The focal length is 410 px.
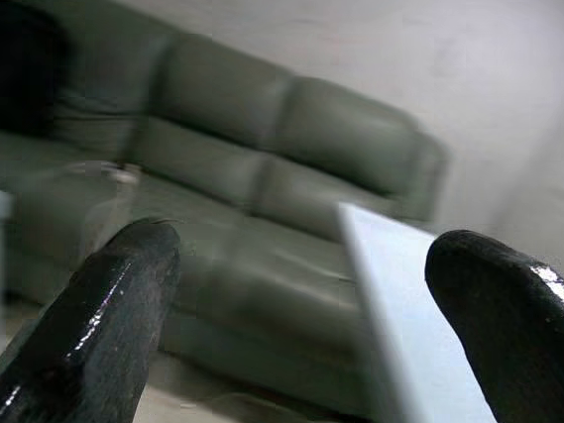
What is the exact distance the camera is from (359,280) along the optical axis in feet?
1.56

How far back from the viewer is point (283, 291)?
0.91 metres

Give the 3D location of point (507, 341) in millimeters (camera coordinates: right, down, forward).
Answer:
(42, 24, 74)

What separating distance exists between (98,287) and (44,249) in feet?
3.23

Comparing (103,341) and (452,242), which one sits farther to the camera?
(452,242)

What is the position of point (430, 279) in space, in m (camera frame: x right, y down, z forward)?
(0.037, 0.017, 0.101)

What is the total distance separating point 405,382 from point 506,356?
0.873ft

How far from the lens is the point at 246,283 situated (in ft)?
2.95

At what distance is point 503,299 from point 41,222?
99.8 cm

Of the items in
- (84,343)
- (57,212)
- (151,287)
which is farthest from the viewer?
(57,212)

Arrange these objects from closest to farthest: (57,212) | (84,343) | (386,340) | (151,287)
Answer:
(84,343), (151,287), (386,340), (57,212)

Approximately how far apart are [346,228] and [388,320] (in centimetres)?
25.7

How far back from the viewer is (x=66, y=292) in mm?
65

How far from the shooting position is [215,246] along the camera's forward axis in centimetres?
93.7

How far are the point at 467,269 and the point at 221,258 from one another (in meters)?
0.85

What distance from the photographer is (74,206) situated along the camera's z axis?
89.3 centimetres

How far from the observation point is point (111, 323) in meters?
0.06

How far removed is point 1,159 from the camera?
92.2 cm

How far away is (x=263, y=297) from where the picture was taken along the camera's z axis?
2.947 feet

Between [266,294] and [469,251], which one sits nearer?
[469,251]

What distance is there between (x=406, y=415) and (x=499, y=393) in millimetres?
233

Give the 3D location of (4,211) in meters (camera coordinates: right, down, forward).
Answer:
(-0.626, 0.000, 0.887)

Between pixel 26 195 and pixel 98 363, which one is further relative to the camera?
pixel 26 195
